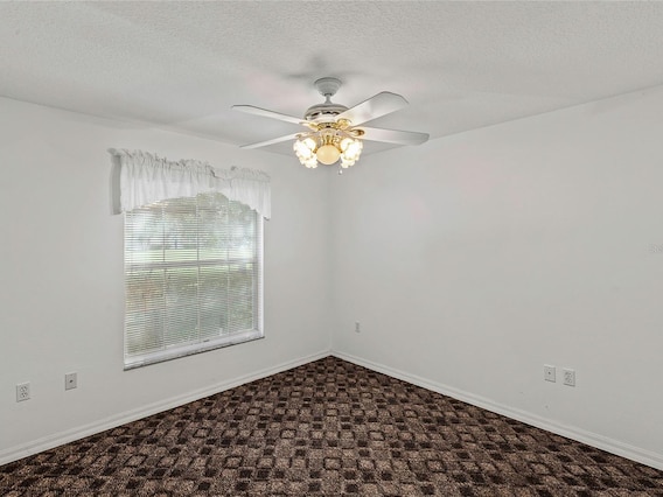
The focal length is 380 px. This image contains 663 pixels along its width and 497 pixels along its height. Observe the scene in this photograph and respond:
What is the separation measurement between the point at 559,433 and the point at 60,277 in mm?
3814

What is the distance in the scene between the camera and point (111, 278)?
291 cm

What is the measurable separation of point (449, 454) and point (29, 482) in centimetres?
263

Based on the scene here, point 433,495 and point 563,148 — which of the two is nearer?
point 433,495

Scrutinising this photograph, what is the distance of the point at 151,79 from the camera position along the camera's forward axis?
2192mm

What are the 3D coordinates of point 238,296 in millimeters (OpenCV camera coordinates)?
(-958, 499, 3865)

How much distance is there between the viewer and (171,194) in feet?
10.5

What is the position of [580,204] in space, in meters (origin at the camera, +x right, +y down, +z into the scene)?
(1.78, -0.31, 2.79)

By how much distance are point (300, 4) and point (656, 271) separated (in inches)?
105

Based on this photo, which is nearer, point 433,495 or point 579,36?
point 579,36

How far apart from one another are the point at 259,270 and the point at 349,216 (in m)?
1.21

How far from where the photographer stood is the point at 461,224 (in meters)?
3.46

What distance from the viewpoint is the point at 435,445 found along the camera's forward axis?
2694mm

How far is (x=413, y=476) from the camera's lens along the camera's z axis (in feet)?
7.69

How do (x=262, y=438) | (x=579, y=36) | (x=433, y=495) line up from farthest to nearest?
1. (x=262, y=438)
2. (x=433, y=495)
3. (x=579, y=36)

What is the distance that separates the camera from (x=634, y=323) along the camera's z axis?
2586 millimetres

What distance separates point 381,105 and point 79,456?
9.52 ft

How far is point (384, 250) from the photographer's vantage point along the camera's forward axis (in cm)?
408

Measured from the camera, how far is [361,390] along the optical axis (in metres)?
3.64

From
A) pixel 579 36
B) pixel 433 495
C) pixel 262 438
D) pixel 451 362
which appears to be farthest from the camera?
pixel 451 362

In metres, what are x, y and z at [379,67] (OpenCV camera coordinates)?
(0.26, -0.98, 2.07)

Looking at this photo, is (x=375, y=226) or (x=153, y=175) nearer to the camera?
(x=153, y=175)

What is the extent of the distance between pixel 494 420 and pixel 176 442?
243cm
